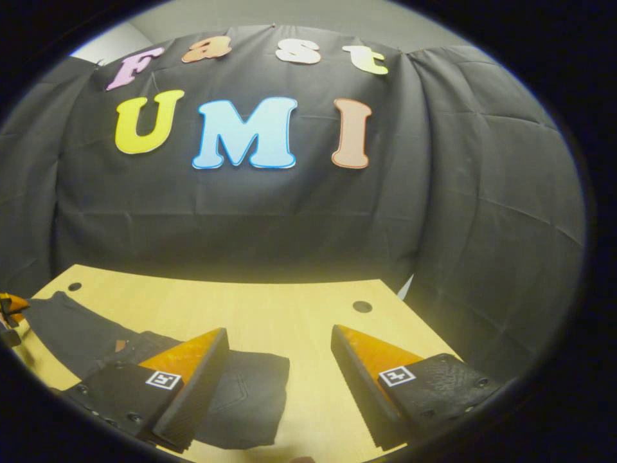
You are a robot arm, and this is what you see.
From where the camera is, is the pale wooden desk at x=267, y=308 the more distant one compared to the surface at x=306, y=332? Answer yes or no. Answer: yes
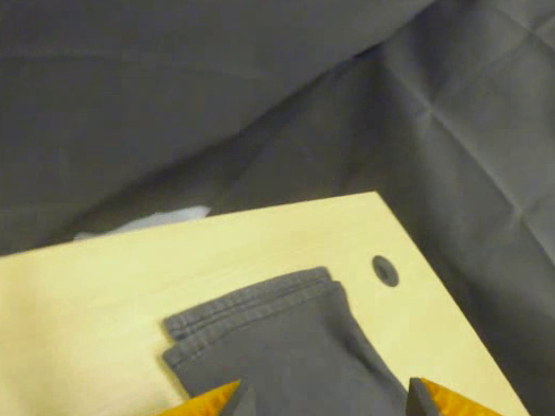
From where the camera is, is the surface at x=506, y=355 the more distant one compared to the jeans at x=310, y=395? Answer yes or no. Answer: yes
